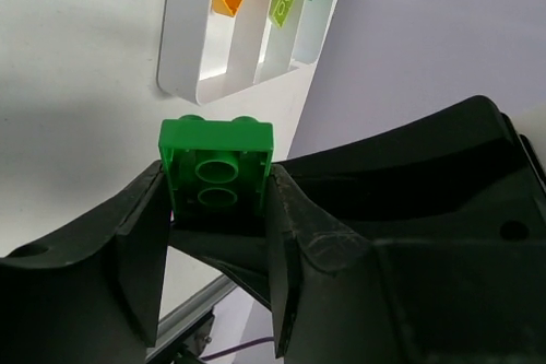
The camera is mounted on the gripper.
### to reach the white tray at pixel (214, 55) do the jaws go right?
no

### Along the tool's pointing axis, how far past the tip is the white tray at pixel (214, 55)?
21.0 centimetres forward.

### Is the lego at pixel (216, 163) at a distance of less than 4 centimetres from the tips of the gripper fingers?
yes

